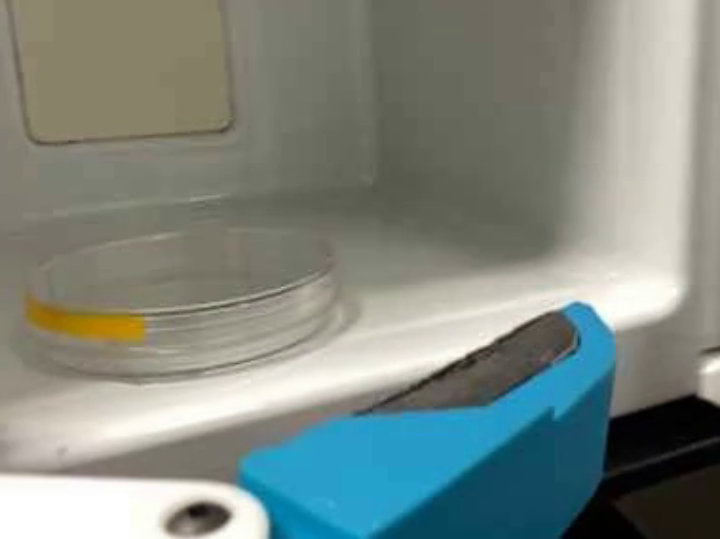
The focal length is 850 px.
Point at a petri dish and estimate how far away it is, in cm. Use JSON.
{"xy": [276, 298], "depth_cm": 24.2}
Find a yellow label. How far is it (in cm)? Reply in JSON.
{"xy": [97, 327], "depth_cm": 23.0}
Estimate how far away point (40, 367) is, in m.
0.237
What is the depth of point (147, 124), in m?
0.438
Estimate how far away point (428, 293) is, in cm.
29.3
